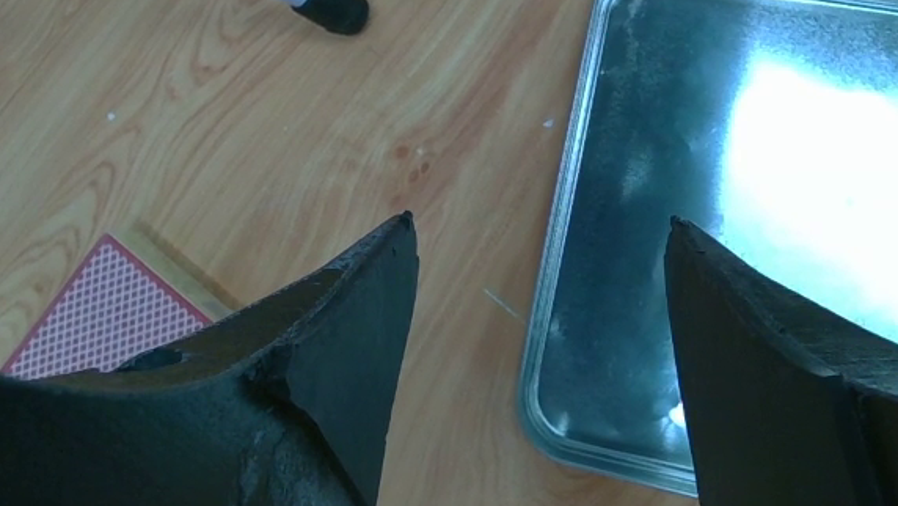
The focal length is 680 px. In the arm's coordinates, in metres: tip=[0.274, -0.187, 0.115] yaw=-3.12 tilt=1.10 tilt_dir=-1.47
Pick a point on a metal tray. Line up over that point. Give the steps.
Metal tray: pixel (868, 126)
Going straight down, the gripper lands at: (581, 256)
Gap right in the picture ≈ 0.104 m
Gap up in the picture ≈ 0.047 m
Picture right, in the arm's axes = (cos(yaw), sin(yaw)) = (cos(-3.12), sin(-3.12)) = (-1.000, -0.022)
Picture up, in the arm's axes = (-sin(yaw), cos(yaw)) = (0.022, -1.000)
Move = gap right * picture right + gap up * picture up = 0.104 * (-1.000, -0.022) + 0.047 * (0.022, -1.000) = (-0.103, -0.049) m
Target = tip + move = (0.274, -0.187) + (-0.103, -0.049) = (0.171, -0.236) m
Length of the move = sqrt((-0.103)^2 + (-0.049)^2) = 0.114 m
Lined up already (within 0.02 m)? 0.114 >= 0.02, so no
